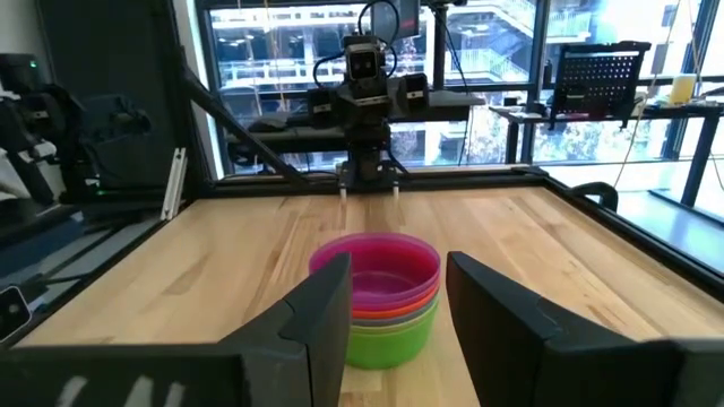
Question: Ignoring left-right and up-down, how far ahead of the fingers along the gripper's axis is the green bowl at (378, 351) (centimetres)?
Answer: about 14.8 cm

Question: Would you say the end effector should go up or down, in its camera view, to point directly at the green bowl at (378, 351)?
Answer: down

Question: Estimate how far from the lens the pink bowl at (396, 260) is. (in centimetres)
Answer: about 38.0 cm

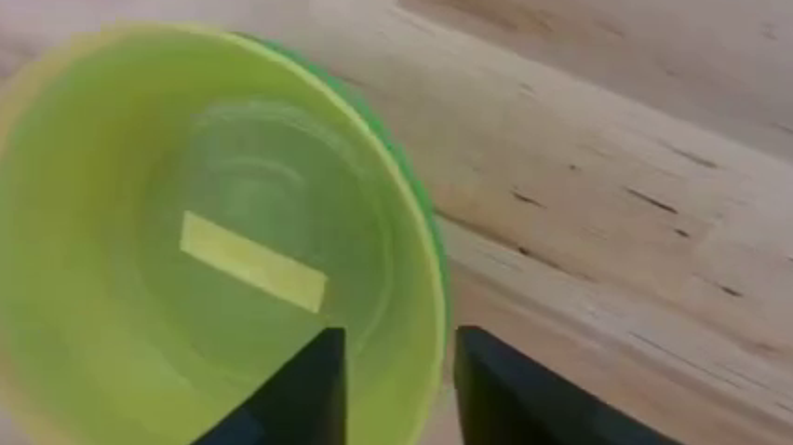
Question: Ignoring left-right and up-down, how far ahead of the fingers along the gripper's axis is the green bowl at (196, 222) (centimetres)?
Answer: about 7.0 cm

